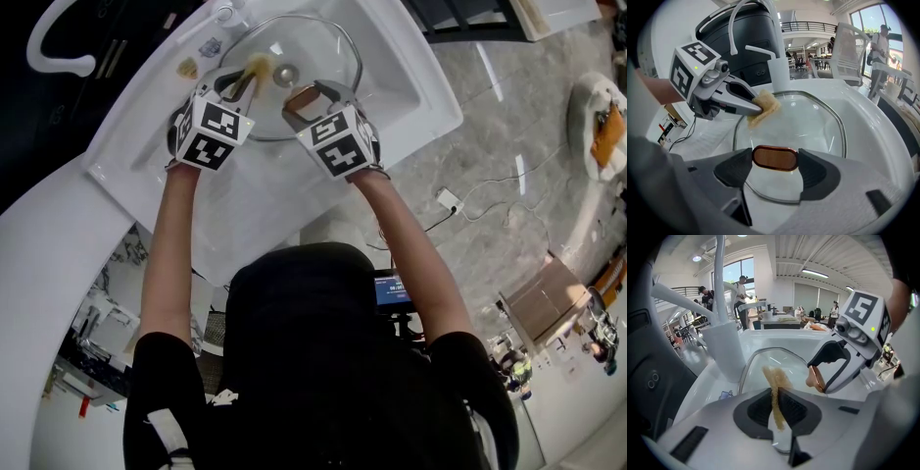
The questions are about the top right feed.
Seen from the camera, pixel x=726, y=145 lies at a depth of 0.25m.
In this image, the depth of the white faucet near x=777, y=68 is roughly 0.16m.
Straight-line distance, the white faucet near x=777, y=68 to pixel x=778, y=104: 0.09m.
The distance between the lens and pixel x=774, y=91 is 0.21m.
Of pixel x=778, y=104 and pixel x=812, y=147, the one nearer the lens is pixel x=778, y=104.
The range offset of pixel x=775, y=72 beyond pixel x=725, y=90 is 0.05m.
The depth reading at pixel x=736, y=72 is 0.36m.
